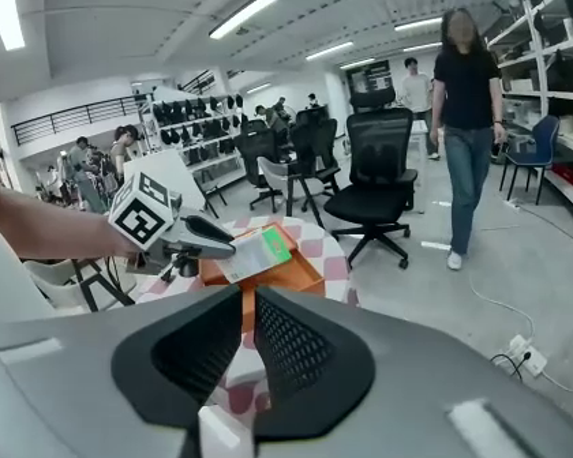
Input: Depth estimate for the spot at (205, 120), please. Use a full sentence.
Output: The distance between the lens and the spot at (205, 120) is 10.2 feet.
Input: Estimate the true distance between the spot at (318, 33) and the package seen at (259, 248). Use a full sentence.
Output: The Euclidean distance from the spot at (318, 33) to the package seen at (259, 248) measures 17.5 feet.
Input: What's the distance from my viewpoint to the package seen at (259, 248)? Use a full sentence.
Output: The image puts the package seen at (259, 248) at a depth of 1.1 feet.
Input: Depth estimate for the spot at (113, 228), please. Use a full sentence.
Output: The spot at (113, 228) lies at roughly 0.8 feet from the camera.
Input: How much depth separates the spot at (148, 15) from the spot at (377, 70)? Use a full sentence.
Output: Depth-wise, the spot at (377, 70) exceeds the spot at (148, 15) by 10.1 feet.
